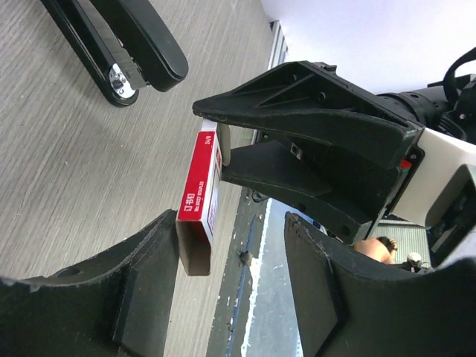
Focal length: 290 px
If I wanted my jaws lined up with the black stapler, how far would I slide sideways?
=> Left by 7.6 centimetres.
Estimate how much forward motion is left before the fingertips draw level with the black stapler.
=> 12.1 centimetres.
How far would my fingertips travel in a straight line to get to the red-and-white box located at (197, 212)?
=> 3.5 centimetres.
